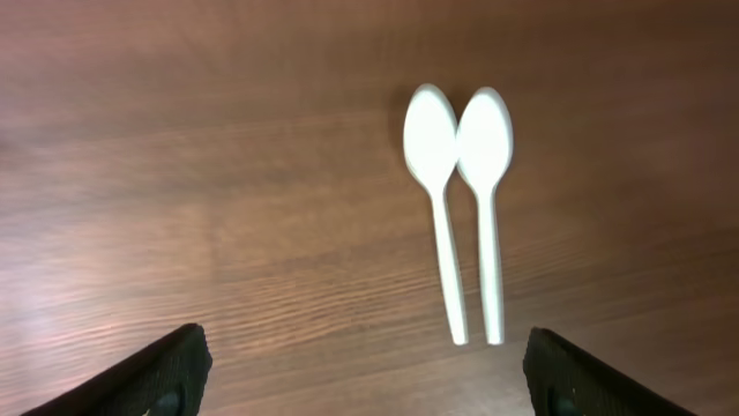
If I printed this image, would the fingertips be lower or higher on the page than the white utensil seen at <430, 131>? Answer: lower
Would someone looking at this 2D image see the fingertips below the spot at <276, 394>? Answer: no
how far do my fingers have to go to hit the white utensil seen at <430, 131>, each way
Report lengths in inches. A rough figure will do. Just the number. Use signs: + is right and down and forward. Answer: [2, -1, 7]
